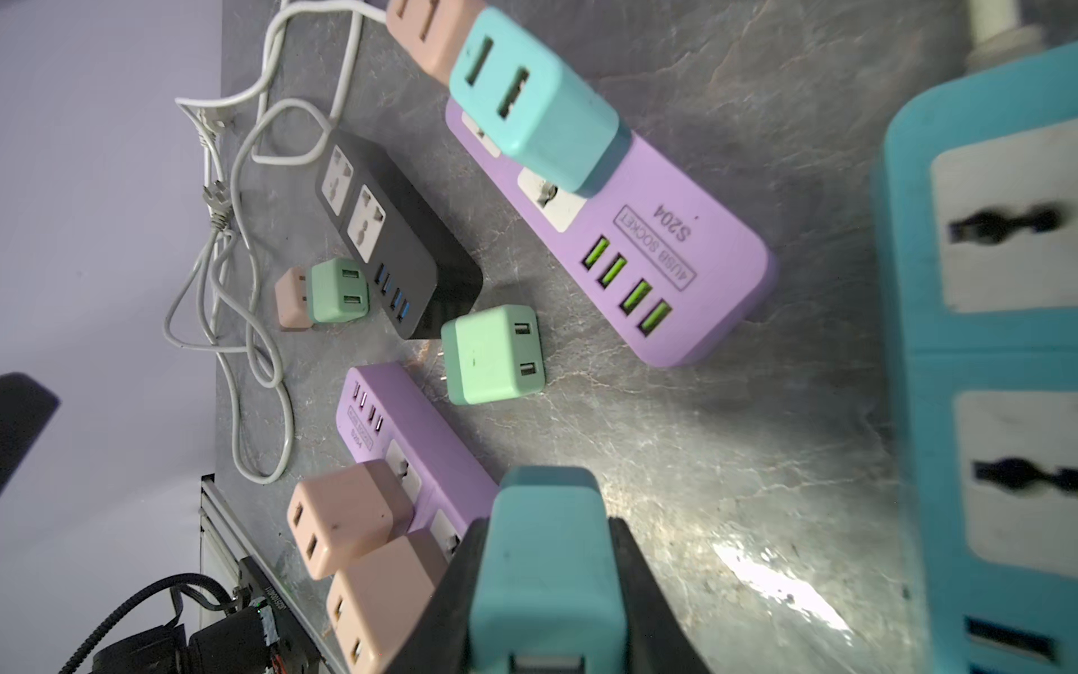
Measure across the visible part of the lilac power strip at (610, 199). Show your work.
True size ≈ 4.9 cm
Edges: (551, 250), (662, 155)
Size in the image = √((662 - 551)² + (250 - 155)²) = 146 px
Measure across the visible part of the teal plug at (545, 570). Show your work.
True size ≈ 2.5 cm
Edges: (479, 570), (617, 570)
Size in the image = 617 - 479 = 138 px
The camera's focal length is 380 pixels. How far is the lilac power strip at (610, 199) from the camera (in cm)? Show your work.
Depth = focal length × true size / size in the image = 380 × 4.9 / 146 = 12.8 cm
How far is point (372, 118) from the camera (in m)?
0.287
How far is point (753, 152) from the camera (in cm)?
13.4
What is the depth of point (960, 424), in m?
0.083
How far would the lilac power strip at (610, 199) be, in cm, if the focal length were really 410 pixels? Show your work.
Depth = focal length × true size / size in the image = 410 × 4.9 / 146 = 13.8 cm
